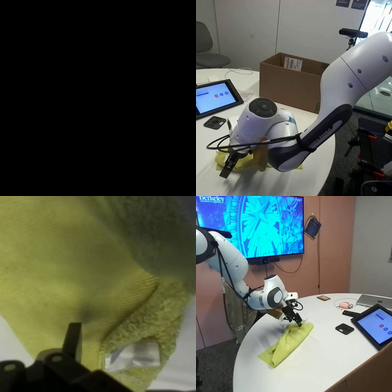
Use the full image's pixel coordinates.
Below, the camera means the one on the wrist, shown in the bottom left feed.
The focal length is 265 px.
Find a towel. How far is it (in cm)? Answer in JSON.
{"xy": [23, 253], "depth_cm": 15.5}
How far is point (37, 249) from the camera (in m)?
0.152
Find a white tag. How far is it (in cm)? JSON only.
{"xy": [136, 355], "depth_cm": 17.3}
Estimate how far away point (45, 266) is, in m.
0.159
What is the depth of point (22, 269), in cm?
16.2
